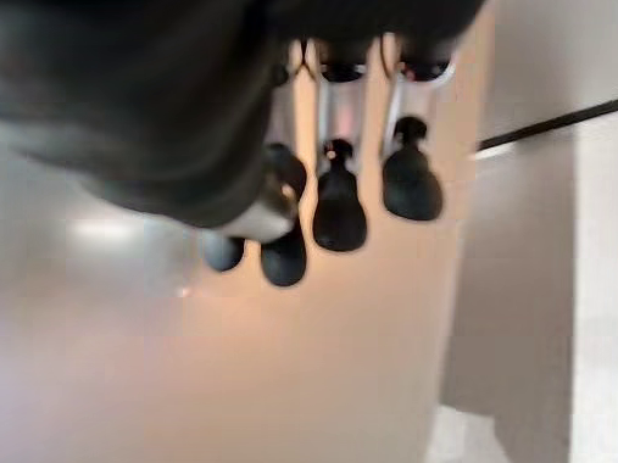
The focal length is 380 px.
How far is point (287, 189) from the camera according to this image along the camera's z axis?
0.14m

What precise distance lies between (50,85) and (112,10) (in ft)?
0.05

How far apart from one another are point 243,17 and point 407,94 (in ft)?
0.30

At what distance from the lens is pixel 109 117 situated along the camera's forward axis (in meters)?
0.06

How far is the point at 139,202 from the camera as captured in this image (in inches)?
3.09

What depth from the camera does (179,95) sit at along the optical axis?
61mm

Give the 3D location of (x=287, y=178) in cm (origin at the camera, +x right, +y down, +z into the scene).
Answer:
(-0.9, -2.2, 16.1)

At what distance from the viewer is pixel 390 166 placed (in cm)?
15.3

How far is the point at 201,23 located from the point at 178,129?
0.02 metres

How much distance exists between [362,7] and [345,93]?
85 mm

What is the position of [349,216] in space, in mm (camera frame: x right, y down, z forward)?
(16, -6, 161)

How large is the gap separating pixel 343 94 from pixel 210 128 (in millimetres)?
102

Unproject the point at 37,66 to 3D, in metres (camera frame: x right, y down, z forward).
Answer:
(-0.038, -0.023, 0.053)

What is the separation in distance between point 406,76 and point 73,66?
0.11 metres

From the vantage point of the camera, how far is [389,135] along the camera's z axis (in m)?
0.15

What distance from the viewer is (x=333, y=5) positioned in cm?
7.3

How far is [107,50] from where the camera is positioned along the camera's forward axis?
52 mm

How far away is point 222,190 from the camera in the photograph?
0.08 m
